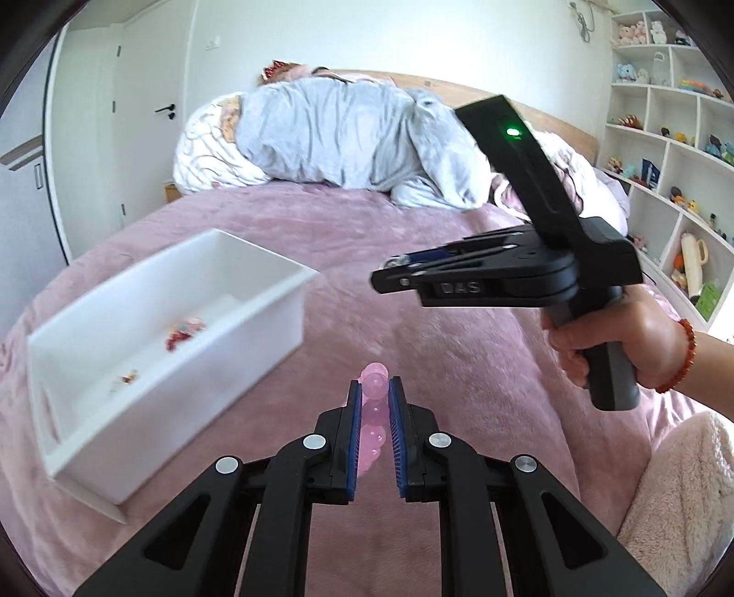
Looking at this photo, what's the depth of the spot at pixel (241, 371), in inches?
~9.1 inches
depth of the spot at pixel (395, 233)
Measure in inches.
~22.3 inches
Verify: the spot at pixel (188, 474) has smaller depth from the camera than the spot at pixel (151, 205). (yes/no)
yes
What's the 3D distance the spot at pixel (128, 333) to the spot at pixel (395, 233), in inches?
~20.0 inches
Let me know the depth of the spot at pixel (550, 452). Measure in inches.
~7.9 inches
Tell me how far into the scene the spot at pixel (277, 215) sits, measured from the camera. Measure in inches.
~24.7 inches
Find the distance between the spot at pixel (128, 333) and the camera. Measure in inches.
~9.4 inches
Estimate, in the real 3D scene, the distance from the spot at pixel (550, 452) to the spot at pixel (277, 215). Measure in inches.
~27.1 inches
